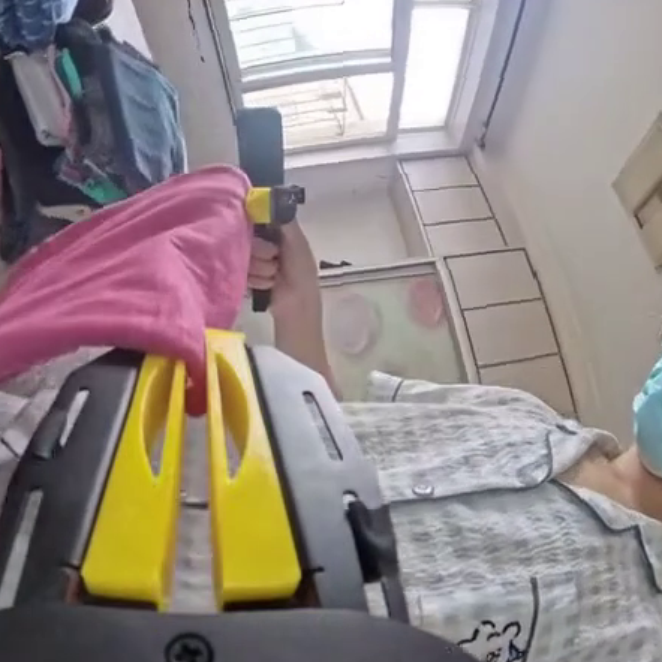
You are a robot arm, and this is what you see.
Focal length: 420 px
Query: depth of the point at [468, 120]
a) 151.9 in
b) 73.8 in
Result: a)
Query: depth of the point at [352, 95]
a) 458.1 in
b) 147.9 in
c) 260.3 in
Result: b)
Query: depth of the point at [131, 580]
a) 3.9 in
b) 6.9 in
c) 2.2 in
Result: c)
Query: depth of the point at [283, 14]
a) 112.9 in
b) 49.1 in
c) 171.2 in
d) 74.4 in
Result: a)
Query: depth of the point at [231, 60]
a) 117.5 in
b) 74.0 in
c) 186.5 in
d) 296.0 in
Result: a)
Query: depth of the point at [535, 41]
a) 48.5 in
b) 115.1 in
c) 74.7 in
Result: b)
